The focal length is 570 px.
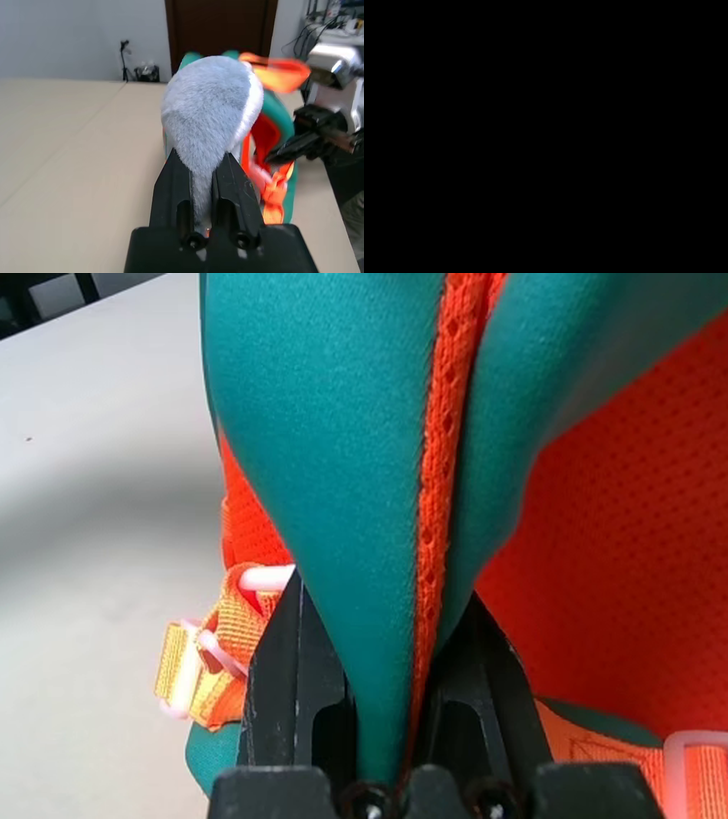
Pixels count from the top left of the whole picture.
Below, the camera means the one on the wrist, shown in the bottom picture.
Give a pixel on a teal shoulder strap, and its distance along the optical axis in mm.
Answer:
(348,396), 68 mm

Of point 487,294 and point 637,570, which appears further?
point 637,570

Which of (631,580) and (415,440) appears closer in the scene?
(415,440)

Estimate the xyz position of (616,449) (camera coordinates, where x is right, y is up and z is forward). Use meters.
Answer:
(0.053, 0.020, 0.120)

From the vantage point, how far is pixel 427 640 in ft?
0.260

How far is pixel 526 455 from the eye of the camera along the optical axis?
0.228 ft

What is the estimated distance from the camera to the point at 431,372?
0.064 meters

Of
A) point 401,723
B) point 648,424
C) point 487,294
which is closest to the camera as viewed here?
point 487,294

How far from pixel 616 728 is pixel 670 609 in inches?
1.55

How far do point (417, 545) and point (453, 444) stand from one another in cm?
1.4

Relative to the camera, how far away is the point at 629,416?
0.380 feet

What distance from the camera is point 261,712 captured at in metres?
0.079

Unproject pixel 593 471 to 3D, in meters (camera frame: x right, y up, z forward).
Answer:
(0.050, 0.016, 0.125)

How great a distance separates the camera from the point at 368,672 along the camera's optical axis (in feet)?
0.269

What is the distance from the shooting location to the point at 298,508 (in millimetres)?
78

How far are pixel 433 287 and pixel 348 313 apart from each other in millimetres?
10

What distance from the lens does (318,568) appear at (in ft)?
0.263

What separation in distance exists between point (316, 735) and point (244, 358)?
0.051m
